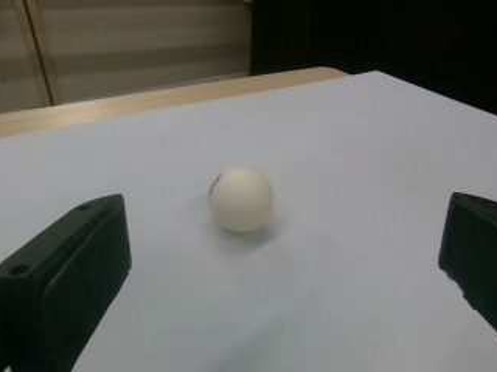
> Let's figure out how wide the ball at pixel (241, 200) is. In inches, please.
The ball at pixel (241, 200) has a width of 1.5 inches.
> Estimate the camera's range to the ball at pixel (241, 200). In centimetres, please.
The distance from the camera to the ball at pixel (241, 200) is 19.1 centimetres.
